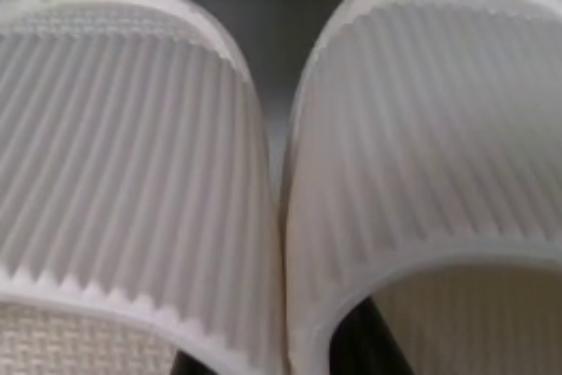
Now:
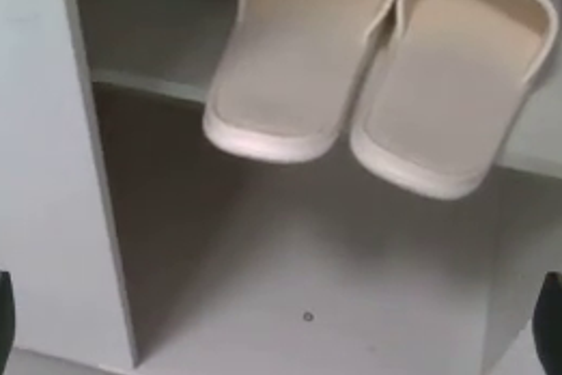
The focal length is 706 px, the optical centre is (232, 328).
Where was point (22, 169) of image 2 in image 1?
out of view
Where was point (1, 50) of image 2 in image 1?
out of view
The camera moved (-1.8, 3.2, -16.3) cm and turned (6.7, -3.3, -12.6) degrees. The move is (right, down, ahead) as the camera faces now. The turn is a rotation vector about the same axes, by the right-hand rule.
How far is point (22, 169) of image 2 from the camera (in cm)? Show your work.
In image 1: out of view, so can't triangulate
Depth by eye ~ 37.2 cm
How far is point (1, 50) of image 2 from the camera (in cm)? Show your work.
In image 1: out of view, so can't triangulate
Depth by eye ~ 30.8 cm
